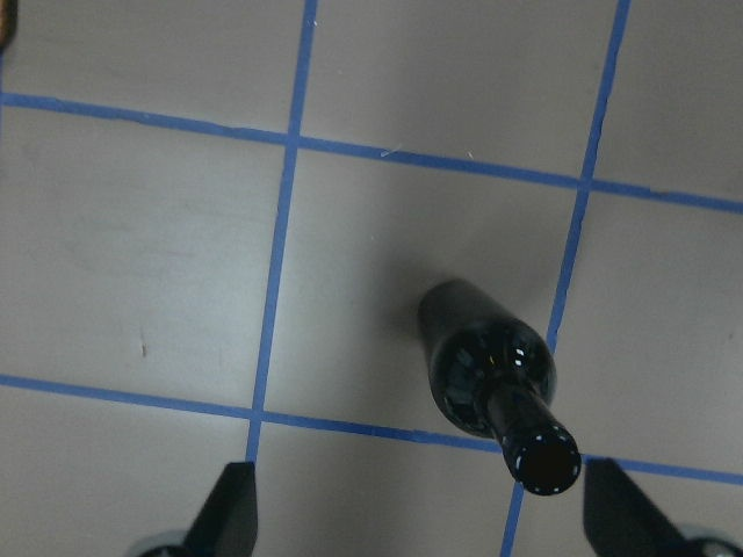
1. The gripper needs to line up with the bottle at pixel (491, 366); what side-to-side move does that take? Tell me briefly.
0.050 m to the right.
2. Robot, how far forward along the gripper's pointing direction is the bottle at pixel (491, 366) from your fingertips? Tell me briefly.
Close to 0.128 m.
